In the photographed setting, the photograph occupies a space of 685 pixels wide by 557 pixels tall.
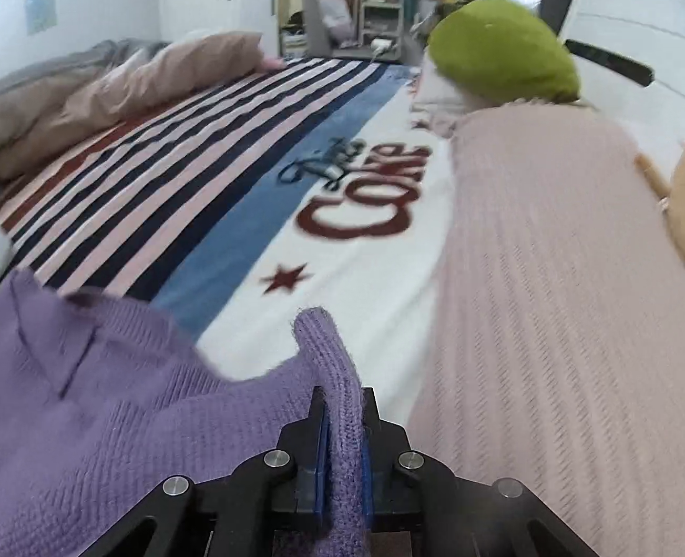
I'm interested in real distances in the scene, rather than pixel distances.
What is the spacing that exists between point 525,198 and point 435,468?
0.246m

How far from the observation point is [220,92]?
67.2cm

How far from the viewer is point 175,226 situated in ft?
0.989

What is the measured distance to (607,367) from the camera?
11.9 cm

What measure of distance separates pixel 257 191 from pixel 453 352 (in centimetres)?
26.9

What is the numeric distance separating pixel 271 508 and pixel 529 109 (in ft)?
1.608

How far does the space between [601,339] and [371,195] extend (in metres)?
0.257

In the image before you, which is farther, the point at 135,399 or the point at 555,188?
the point at 555,188

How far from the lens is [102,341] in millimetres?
184

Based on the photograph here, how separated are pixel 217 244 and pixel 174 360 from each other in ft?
0.436

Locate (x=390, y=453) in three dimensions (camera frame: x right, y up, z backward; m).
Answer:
(0.013, -0.047, -0.077)

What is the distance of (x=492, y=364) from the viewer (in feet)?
0.484

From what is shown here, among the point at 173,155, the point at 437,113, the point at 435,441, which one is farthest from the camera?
the point at 437,113

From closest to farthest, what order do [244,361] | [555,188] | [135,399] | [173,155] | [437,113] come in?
[135,399] < [244,361] < [555,188] < [173,155] < [437,113]

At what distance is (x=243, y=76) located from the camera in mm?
757

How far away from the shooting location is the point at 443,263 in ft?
0.830

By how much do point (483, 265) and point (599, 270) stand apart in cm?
8.8

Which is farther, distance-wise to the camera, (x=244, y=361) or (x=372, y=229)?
(x=372, y=229)

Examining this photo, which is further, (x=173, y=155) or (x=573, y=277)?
(x=173, y=155)

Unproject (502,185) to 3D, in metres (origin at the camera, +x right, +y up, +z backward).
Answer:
(0.146, 0.089, -0.265)

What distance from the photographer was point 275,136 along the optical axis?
0.451 metres

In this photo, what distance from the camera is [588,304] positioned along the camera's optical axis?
0.153m

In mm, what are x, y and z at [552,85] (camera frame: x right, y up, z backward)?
(331, 321, -367)
